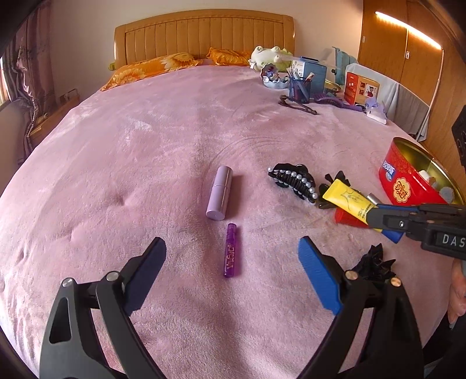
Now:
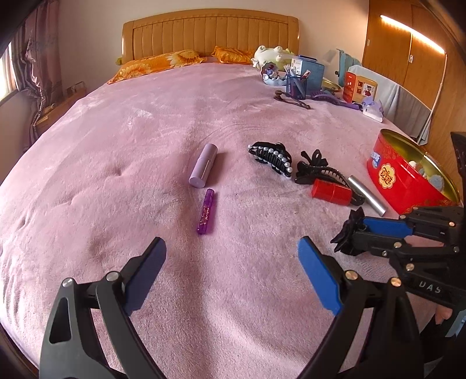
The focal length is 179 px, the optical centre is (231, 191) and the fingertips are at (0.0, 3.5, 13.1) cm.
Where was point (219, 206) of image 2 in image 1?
[244, 243]
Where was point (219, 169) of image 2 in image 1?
[237, 197]
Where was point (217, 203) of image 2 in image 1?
[241, 240]
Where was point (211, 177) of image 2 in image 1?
[231, 207]
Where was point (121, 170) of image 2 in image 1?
[124, 198]
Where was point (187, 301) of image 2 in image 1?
[225, 352]
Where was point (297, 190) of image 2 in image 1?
[321, 216]
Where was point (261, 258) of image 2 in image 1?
[296, 301]
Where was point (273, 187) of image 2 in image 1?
[299, 217]
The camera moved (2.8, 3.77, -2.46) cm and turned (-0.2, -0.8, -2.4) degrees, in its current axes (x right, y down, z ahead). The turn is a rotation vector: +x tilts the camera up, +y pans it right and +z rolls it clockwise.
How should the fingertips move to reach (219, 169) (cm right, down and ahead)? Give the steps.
Match in image 1: (237, 197)
Lens distortion: small
With the camera's turn undone = (237, 197) rotated by (0.2, 0.8, 2.4) degrees = (239, 197)
Shift in y = 197 - 169 = 28 px
Pixels from centre = 197 - 191 = 6 px
Depth = (focal length * move down - pixels from centre * move ahead) / shift = (179 * 3.77 - 6 * (-2.46)) / 28 = (674.83 - (-14.76)) / 28 = 689.59 / 28 = 24.6 cm
Right of the camera = (x - centre x) * depth / focal length = (219 - 231) * 24.6 / 179 = -1.6 cm
Down from the camera = (y - centre y) * depth / focal length = (169 - 191) * 24.6 / 179 = -3.0 cm
Offset = (right, down, depth) - fingertips = (-1.6, -3.0, 24.6) - (0.0, 3.5, 13.1) = (-1.6, -6.5, 11.5) cm
Between the fingers? no
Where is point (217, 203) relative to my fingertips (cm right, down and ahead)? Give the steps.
Match in image 1: (241, 240)
Lens distortion: small
With the camera's turn undone = (241, 240) rotated by (0.2, 0.8, 2.4) degrees = (241, 240)
Shift in y = 240 - 203 = 37 px
Pixels from centre = 240 - 191 = 49 px
Depth = (focal length * move down - pixels from centre * move ahead) / shift = (179 * 3.77 - 49 * (-2.46)) / 37 = (674.83 - (-120.54)) / 37 = 795.37 / 37 = 21.5 cm
Right of the camera = (x - centre x) * depth / focal length = (217 - 231) * 21.5 / 179 = -1.7 cm
Down from the camera = (y - centre y) * depth / focal length = (203 - 191) * 21.5 / 179 = 1.4 cm
Offset = (right, down, depth) - fingertips = (-1.7, 1.4, 21.5) - (0.0, 3.5, 13.1) = (-1.7, -2.1, 8.4) cm
Between the fingers? no
